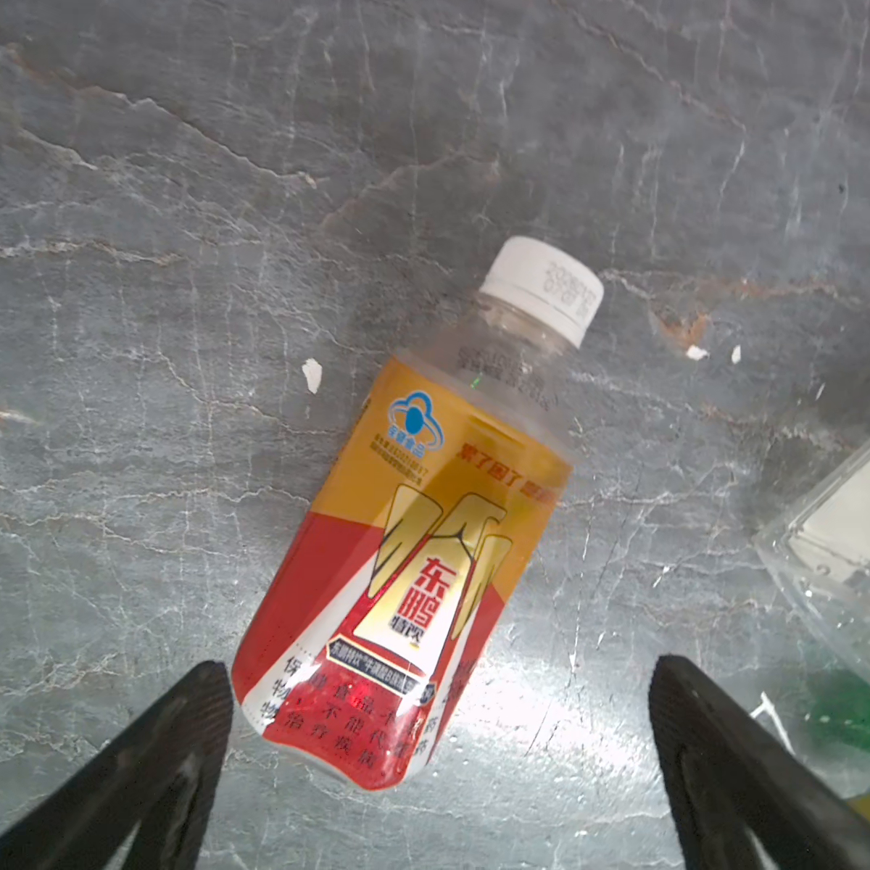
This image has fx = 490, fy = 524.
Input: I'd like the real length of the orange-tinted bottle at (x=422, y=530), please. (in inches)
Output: That's around 5.1 inches.
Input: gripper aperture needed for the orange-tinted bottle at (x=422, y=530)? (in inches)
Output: The orange-tinted bottle at (x=422, y=530): about 2.1 inches.
